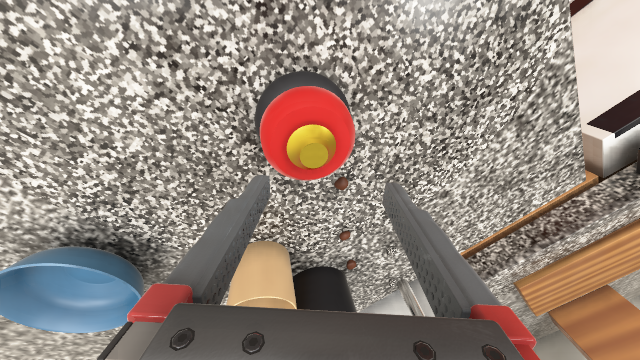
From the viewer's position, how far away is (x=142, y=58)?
205 millimetres

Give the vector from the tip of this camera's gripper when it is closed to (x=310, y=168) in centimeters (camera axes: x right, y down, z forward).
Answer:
(-1.4, -1.7, 4.9)

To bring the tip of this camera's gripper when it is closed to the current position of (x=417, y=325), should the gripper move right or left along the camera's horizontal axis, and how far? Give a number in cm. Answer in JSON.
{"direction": "right", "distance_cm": 1.8}

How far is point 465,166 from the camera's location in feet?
1.11

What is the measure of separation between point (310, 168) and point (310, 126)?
0.04 metres

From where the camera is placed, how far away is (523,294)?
1.948 feet

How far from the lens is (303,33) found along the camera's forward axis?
0.704 ft

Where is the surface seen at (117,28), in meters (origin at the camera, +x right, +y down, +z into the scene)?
(-0.165, -0.123, 0.191)

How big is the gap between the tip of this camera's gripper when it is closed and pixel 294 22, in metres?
0.15

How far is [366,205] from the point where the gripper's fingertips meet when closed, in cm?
19.6

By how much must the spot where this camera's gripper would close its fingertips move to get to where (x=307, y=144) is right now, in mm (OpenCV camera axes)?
(-15, -35, 22)

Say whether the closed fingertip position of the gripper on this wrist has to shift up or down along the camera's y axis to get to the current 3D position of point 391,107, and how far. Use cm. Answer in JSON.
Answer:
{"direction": "up", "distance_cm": 9.0}

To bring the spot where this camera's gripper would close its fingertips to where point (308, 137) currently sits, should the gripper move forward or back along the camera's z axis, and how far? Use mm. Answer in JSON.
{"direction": "forward", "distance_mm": 26}

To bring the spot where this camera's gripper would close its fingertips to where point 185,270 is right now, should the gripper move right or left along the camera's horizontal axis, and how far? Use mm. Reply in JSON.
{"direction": "left", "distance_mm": 51}

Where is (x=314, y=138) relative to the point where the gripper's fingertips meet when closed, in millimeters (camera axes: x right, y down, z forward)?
(-10, -41, 25)

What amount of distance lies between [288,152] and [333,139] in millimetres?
41

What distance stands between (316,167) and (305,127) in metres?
0.04

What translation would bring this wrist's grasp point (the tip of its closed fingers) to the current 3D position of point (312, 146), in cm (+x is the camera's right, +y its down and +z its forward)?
(-1.1, -3.4, 2.3)

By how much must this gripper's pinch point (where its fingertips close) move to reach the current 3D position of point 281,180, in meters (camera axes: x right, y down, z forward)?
(-0.054, -0.006, 0.132)

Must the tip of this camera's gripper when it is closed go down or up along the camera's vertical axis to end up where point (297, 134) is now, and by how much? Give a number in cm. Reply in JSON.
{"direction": "up", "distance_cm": 4.5}
